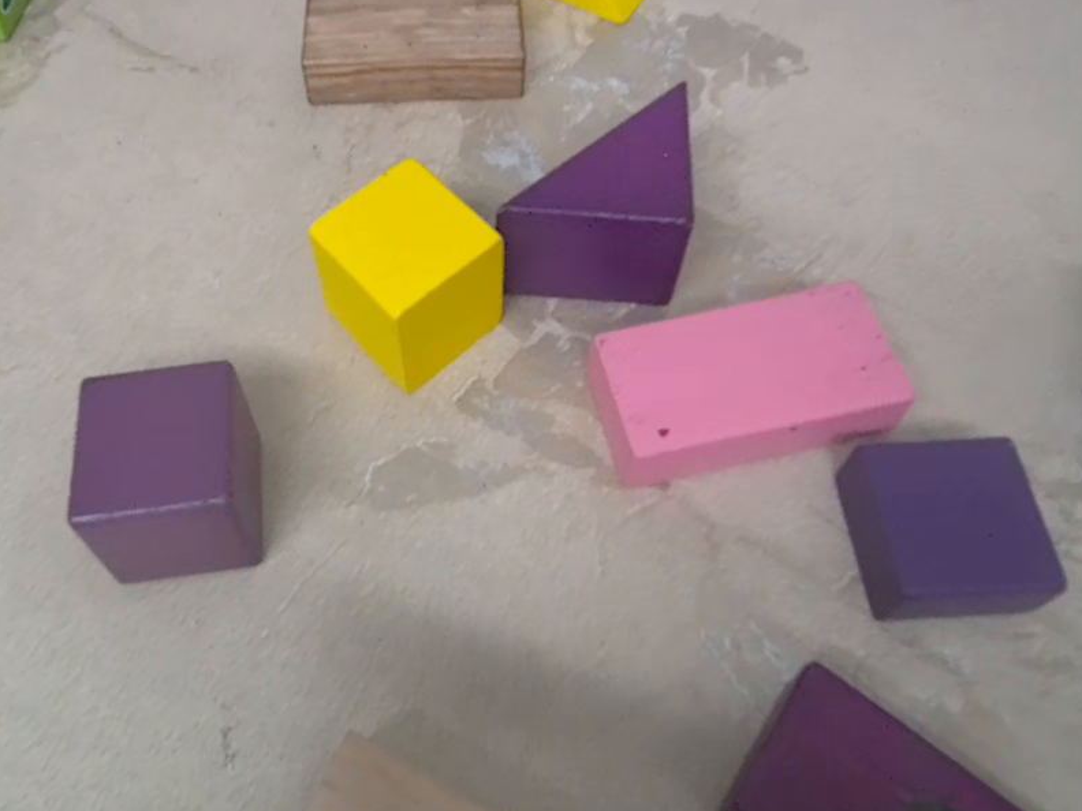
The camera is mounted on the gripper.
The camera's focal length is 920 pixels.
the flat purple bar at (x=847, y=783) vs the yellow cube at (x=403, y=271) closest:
The flat purple bar.
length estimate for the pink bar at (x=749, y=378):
6.4 cm.
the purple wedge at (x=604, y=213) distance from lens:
19.6 cm.
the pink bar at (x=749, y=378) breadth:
3.1 cm.
